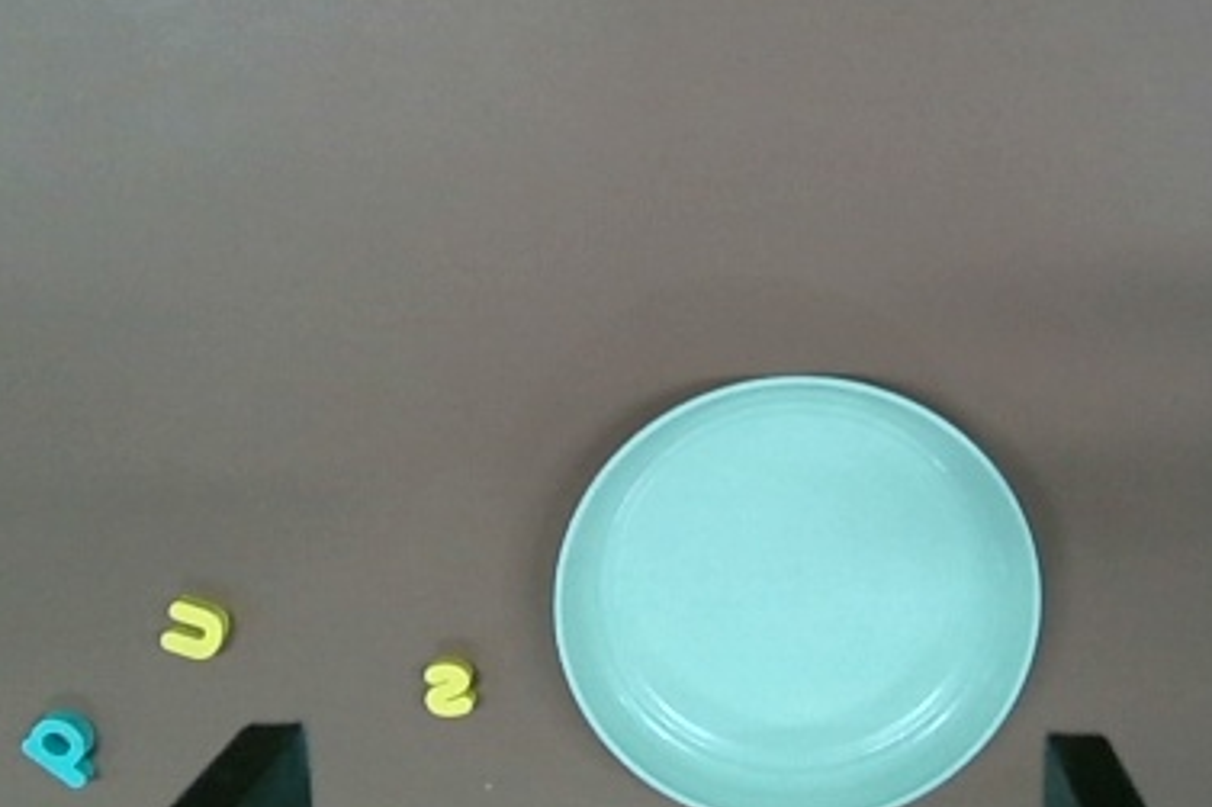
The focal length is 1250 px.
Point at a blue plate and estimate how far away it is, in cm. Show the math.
Location: (802, 567)
Edges: (557, 602), (1040, 602)
Apparent span = 1040 − 557 = 483 px
True span ≈ 19.7 cm
Distance = focal length × true span ÷ apparent span = 1250 × 19.7 ÷ 483 = 51.0 cm
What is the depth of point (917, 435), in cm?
50.5
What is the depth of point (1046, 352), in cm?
50.8
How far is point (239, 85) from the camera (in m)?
0.487
